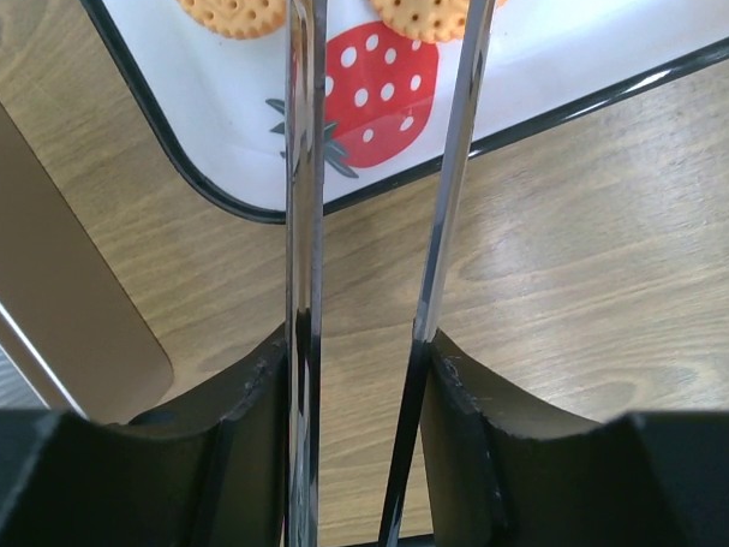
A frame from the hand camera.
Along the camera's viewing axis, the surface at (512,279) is 0.19 meters out.
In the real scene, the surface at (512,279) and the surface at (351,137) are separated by 0.08 meters, point to point.
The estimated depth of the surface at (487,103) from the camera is 0.16 meters.
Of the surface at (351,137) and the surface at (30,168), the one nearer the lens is the surface at (351,137).
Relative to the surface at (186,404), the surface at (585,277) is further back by 0.10 meters.
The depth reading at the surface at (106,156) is 0.19 meters.
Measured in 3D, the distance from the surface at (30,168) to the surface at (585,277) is 0.23 meters.
